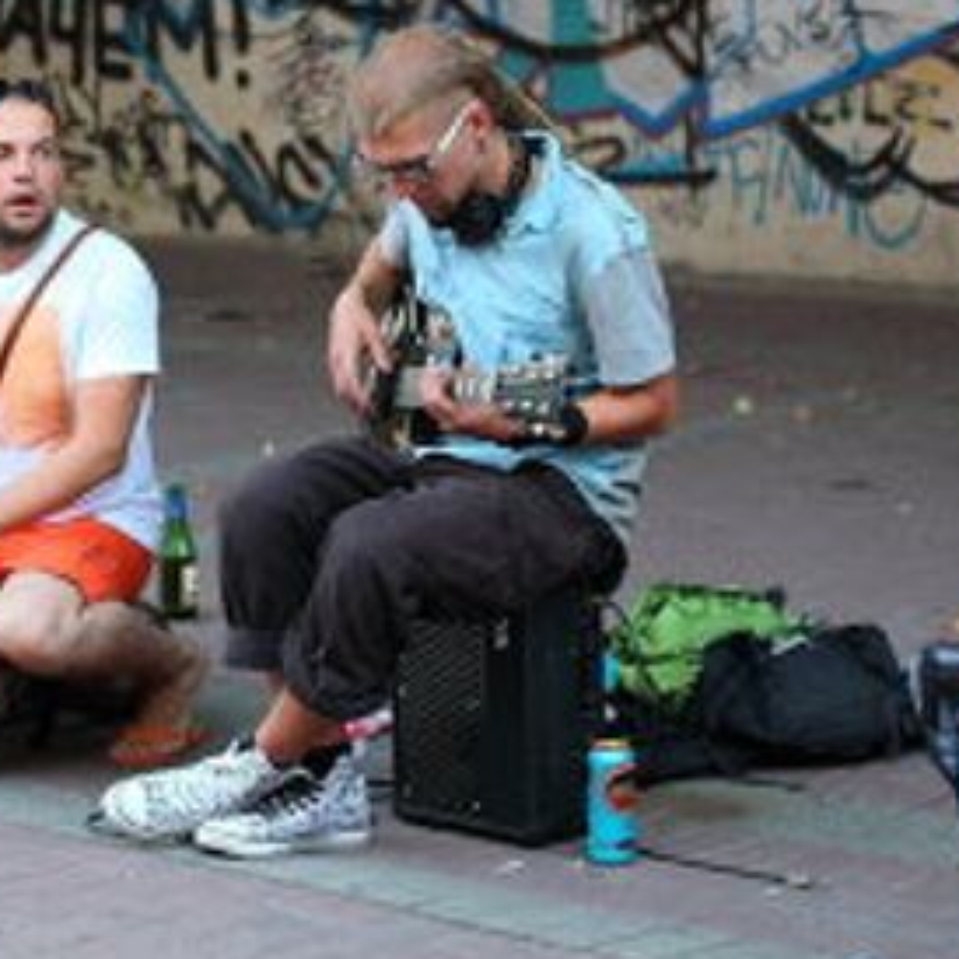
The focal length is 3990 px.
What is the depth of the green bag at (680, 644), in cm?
690.6
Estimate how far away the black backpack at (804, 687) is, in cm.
681.2
